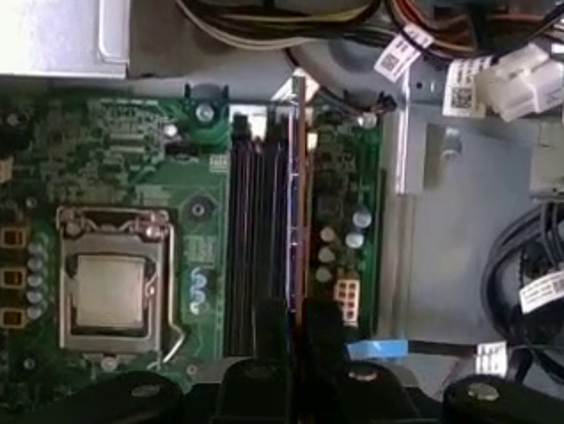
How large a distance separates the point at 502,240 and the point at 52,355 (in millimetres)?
216

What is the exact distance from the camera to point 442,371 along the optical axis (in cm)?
35.2

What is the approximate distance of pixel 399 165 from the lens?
326mm

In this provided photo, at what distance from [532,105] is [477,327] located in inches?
7.18

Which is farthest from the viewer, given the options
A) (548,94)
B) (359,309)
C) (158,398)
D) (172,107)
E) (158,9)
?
(359,309)

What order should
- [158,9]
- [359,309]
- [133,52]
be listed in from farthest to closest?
[359,309] > [158,9] > [133,52]

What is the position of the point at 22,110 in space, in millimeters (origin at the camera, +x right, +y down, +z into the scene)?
(-115, -45, 301)

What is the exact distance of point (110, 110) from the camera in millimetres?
305

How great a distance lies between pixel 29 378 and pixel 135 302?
6.3cm

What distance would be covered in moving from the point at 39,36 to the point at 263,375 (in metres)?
0.095

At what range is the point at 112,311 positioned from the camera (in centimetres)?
31.7

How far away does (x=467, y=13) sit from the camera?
292 mm

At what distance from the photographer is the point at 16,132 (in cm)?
30.3

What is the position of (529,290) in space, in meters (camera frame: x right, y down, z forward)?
(0.107, 0.033, 0.315)

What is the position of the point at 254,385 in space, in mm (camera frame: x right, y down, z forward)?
(-5, 28, 119)

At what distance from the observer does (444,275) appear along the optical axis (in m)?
0.347

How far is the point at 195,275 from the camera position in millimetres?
321

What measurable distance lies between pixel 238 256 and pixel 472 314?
0.398ft

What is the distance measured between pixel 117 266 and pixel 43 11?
16.9 centimetres

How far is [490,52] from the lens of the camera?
29.2 cm

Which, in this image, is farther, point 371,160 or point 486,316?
point 486,316

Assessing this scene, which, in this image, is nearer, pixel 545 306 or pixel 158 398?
pixel 158 398

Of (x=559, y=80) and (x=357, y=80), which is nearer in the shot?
(x=559, y=80)
